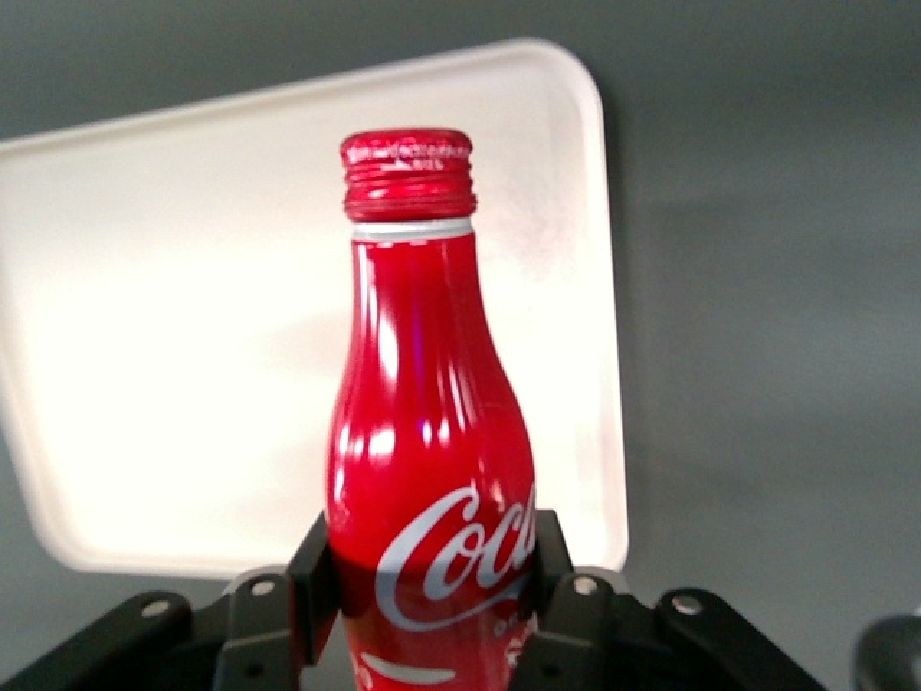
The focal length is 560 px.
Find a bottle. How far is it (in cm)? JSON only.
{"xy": [429, 467], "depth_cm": 10.8}
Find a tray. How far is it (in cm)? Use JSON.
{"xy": [177, 288], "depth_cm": 30.6}
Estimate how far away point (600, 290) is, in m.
0.258
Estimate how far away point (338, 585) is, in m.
0.131
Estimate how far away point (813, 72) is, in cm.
22.3
